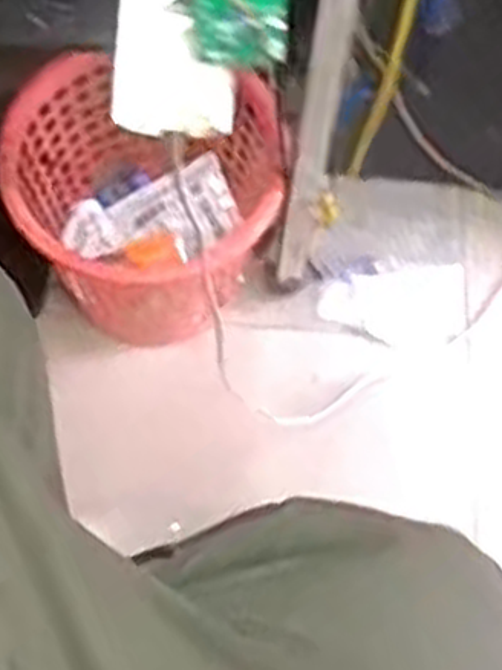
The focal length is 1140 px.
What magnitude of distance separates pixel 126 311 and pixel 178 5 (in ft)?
2.37

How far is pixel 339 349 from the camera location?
1.28 meters

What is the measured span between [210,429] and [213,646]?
64.2cm

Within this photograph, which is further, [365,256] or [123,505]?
[365,256]

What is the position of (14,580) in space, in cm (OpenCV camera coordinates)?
(-11.5, 11.9, 55.4)

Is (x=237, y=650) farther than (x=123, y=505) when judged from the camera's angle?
No

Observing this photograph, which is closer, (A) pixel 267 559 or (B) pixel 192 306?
(A) pixel 267 559

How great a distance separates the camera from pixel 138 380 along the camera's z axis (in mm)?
1218

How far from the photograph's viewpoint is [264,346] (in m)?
1.27

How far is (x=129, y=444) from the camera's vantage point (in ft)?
3.92

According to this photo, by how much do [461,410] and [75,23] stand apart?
0.77m

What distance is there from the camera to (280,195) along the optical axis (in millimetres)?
1049

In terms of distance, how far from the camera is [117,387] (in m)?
1.22

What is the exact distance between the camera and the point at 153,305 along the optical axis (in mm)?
1184

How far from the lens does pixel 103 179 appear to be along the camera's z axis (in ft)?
4.18

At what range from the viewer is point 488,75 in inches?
46.87

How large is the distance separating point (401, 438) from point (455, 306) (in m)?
0.20

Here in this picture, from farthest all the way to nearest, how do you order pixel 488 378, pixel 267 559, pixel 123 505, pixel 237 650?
pixel 488 378 → pixel 123 505 → pixel 267 559 → pixel 237 650

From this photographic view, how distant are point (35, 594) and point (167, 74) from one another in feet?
0.84

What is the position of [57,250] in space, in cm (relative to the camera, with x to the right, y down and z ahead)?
(-17.9, -7.9, 104.8)

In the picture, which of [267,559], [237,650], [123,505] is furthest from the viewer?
[123,505]

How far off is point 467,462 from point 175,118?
830mm

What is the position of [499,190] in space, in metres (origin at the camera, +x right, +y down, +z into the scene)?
(0.282, -0.165, 1.312)
